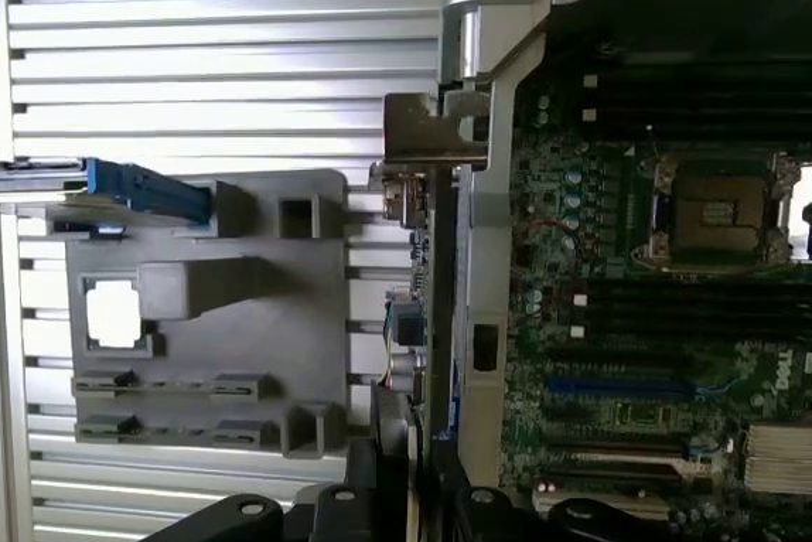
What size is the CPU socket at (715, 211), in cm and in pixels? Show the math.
Real span ≈ 8.0 cm
Endpoints: (653, 209), (788, 215)
Span in pixels = √((788 - 653)² + (215 - 209)²) = 135 px
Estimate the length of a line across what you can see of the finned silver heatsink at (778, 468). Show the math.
Real span ≈ 4.6 cm
Endpoints: (777, 493), (780, 425)
Span in pixels = √((780 - 777)² + (493 - 425)²) = 68 px
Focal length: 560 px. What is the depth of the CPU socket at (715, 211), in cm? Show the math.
Depth = focal length × real span / span in pixels = 560 × 8.0 / 135 = 33.2 cm
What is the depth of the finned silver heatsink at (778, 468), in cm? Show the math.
Depth = focal length × real span / span in pixels = 560 × 4.6 / 68 = 37.9 cm
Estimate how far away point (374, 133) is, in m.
0.397
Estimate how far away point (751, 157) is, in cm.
34.4
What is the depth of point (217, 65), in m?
0.406
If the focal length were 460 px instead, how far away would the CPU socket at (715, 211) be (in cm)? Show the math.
Depth = focal length × real span / span in pixels = 460 × 8.0 / 135 = 27.3 cm
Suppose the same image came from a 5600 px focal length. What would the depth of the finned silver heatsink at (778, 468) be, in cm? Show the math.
Depth = focal length × real span / span in pixels = 5600 × 4.6 / 68 = 378.8 cm
